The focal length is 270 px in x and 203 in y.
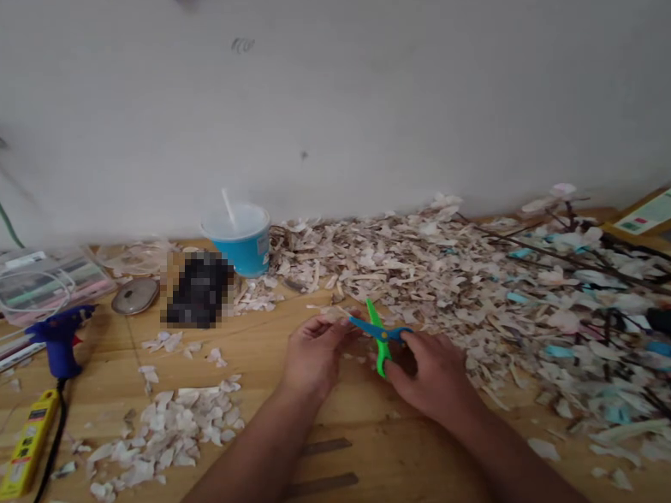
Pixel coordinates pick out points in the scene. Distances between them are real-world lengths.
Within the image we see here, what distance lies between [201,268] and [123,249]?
0.19m

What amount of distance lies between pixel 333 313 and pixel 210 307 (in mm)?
224

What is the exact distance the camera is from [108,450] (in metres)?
0.24

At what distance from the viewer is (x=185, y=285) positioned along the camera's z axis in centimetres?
40.9

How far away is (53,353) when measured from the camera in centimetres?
27.7

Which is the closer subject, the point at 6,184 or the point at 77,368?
the point at 77,368

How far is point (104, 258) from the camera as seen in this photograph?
44.0cm

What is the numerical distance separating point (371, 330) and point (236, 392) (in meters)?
0.20

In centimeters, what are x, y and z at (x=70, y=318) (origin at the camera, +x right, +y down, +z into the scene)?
(-35.9, 12.0, 30.3)

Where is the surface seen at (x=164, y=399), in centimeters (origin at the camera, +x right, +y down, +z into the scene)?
(-21.4, 24.7, 28.8)

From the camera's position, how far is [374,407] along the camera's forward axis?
31.4 cm

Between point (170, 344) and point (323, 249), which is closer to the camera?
point (170, 344)

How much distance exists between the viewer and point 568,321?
395 millimetres

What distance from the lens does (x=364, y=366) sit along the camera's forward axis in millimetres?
354

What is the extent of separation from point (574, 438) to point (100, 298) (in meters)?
0.68

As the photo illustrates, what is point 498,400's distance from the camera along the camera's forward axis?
346 millimetres

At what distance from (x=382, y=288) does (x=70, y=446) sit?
1.572ft

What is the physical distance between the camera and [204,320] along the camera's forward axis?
409 millimetres

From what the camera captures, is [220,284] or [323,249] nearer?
[220,284]

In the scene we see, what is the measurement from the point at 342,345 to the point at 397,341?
0.07 meters

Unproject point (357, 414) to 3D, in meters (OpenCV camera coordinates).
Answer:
(0.025, 0.257, 0.306)
